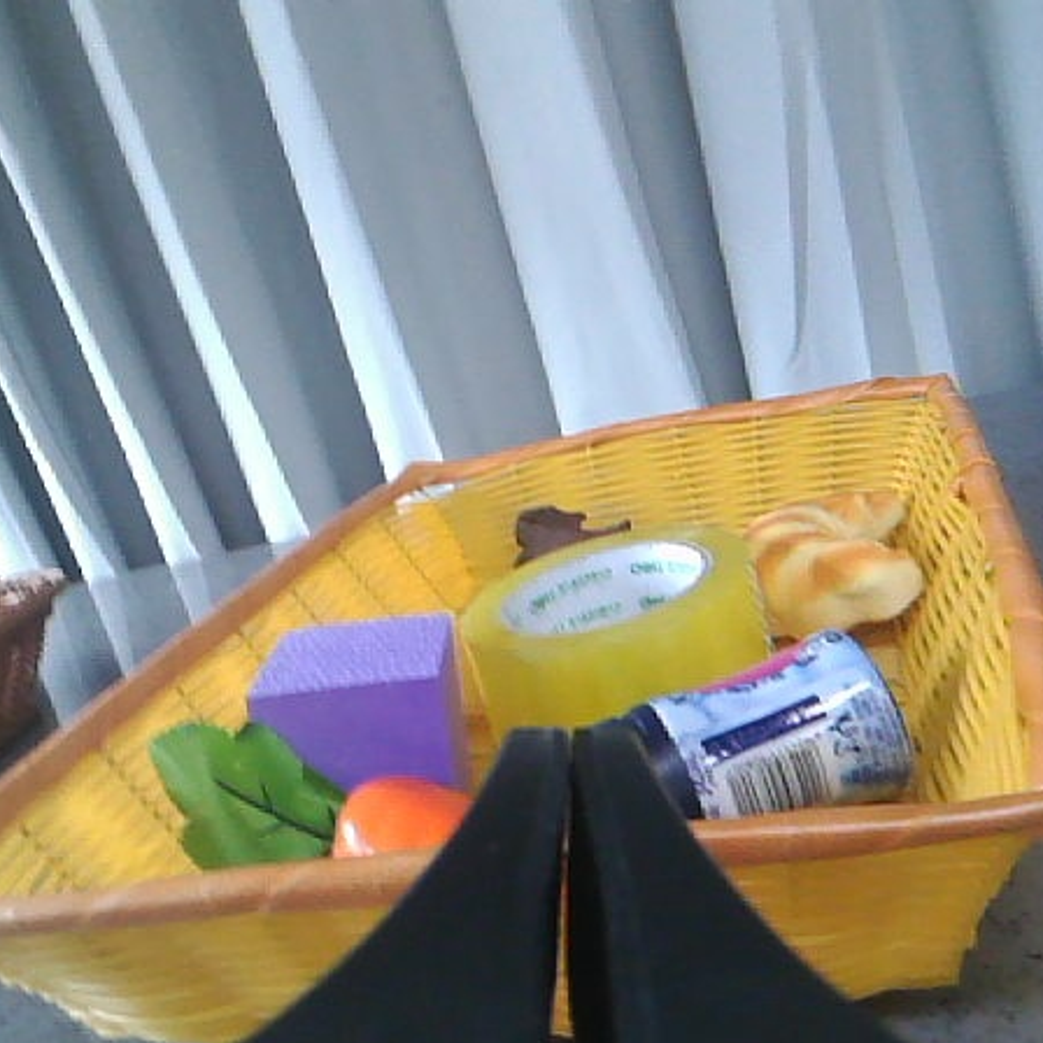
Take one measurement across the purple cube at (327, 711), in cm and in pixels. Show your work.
Real size ≈ 6.2 cm
Endpoints: (252, 718), (459, 699)
Apparent size = √((459 - 252)² + (718 - 699)²) = 208 px
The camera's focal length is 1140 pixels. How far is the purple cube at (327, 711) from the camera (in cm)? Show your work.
Depth = focal length × real size / apparent size = 1140 × 6.2 / 208 = 34.0 cm
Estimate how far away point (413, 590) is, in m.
0.562
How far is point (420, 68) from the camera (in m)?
0.711
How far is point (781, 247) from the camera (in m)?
0.696
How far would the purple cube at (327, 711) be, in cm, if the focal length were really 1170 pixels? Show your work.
Depth = focal length × real size / apparent size = 1170 × 6.2 / 208 = 34.9 cm
